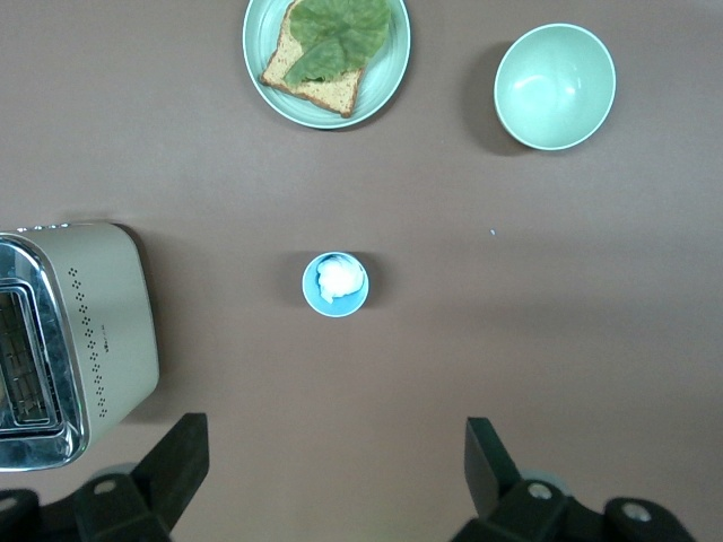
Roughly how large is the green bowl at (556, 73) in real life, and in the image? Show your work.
Actual size: about 13.6 cm
Opposite edges: (554, 24), (554, 149)
Size in the image = 149 - 24 = 125 px
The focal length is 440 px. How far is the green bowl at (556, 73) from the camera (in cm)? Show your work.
Distance from the camera = focal length * actual size / size in the image = 440 * 13.6 / 125 = 47.9 cm
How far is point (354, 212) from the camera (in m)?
0.573
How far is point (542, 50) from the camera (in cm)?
50.6
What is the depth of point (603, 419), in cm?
61.4
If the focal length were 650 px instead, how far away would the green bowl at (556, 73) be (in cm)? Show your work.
Distance from the camera = focal length * actual size / size in the image = 650 * 13.6 / 125 = 70.7 cm
